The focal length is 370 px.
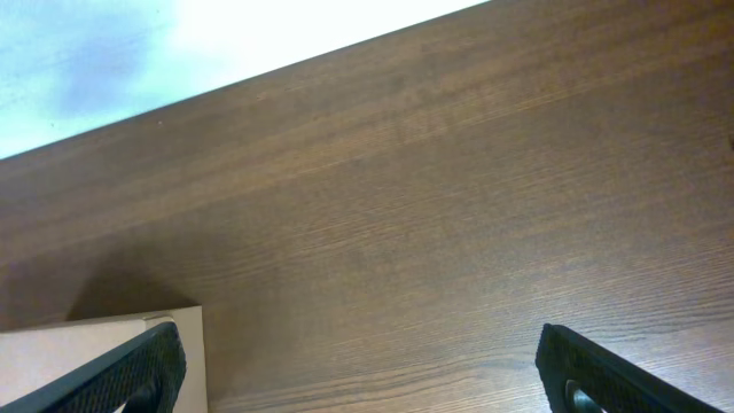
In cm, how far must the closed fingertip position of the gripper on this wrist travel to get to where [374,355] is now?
34.7

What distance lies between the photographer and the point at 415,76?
1.497 feet

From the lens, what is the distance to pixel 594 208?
1.334ft

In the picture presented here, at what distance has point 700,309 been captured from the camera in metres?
0.379

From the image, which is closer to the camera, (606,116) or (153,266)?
(606,116)

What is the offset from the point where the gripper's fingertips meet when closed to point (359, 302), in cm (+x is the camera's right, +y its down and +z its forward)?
(-0.4, 7.6, 33.1)

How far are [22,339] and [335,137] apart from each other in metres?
0.382

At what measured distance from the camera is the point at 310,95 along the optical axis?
0.472m

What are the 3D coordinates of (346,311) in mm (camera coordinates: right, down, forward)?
(-19, 122, 426)

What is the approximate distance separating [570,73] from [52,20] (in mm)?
530

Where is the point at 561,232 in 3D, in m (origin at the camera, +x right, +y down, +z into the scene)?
(0.218, 0.030, 0.408)

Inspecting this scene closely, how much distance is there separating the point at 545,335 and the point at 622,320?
380mm

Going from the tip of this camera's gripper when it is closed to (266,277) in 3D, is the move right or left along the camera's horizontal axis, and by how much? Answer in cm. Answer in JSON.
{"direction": "left", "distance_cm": 11.6}

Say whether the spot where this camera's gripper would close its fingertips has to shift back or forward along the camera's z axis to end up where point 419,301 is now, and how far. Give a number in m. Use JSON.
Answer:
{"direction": "forward", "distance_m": 0.322}

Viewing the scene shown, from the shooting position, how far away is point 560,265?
403 millimetres

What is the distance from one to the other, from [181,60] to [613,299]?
543 millimetres

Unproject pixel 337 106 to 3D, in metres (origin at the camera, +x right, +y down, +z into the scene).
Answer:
(-0.032, -0.123, 0.465)

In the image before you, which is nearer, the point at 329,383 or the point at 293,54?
the point at 329,383

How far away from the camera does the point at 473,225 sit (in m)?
0.421

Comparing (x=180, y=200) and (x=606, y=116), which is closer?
(x=606, y=116)

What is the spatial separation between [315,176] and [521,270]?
25.9cm

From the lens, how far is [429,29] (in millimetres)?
463

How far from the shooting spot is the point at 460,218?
42.4 cm

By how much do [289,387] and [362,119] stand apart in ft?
1.066

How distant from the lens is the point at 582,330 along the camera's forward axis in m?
0.391
